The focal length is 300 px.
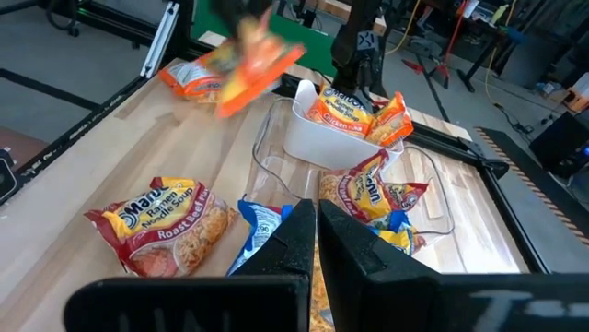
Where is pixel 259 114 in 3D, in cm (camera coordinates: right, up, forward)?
(-6.3, 9.8, 57.6)

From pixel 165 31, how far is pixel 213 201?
1.312 feet

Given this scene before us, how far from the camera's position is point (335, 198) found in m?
0.414

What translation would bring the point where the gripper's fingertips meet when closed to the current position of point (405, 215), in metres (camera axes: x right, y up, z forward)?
(0.110, -0.034, 0.210)

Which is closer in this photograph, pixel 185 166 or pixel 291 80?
pixel 185 166

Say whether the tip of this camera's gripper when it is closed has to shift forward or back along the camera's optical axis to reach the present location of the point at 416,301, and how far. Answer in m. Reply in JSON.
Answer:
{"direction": "back", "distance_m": 0.070}

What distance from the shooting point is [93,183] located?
35.9cm

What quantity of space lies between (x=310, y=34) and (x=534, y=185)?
8.495ft

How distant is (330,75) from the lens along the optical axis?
2.835 feet

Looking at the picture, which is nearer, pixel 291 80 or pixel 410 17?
pixel 291 80

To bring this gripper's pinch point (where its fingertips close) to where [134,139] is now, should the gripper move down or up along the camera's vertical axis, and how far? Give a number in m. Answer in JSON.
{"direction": "up", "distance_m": 0.056}

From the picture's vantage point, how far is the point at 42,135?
4.515 ft

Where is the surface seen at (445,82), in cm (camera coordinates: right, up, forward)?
(211.0, 114.3, 410.0)

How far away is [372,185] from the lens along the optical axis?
386 millimetres

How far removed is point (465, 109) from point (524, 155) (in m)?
0.806

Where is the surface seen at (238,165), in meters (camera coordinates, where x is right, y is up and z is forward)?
(-0.081, 0.001, 0.459)

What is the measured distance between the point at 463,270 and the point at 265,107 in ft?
1.453

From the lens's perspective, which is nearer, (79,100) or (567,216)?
(79,100)

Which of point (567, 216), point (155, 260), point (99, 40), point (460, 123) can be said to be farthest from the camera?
point (460, 123)

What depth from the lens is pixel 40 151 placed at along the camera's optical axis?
14.36 inches

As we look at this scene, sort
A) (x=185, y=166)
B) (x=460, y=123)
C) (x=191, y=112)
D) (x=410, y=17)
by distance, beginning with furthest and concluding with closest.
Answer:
(x=410, y=17), (x=460, y=123), (x=191, y=112), (x=185, y=166)

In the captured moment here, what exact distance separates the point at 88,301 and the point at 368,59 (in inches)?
24.13

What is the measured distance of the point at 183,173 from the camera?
41.3 centimetres

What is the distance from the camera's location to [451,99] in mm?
3666

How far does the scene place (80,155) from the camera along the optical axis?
1.250ft

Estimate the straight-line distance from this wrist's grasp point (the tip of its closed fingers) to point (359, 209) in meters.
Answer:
0.279

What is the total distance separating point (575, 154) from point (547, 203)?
793 millimetres
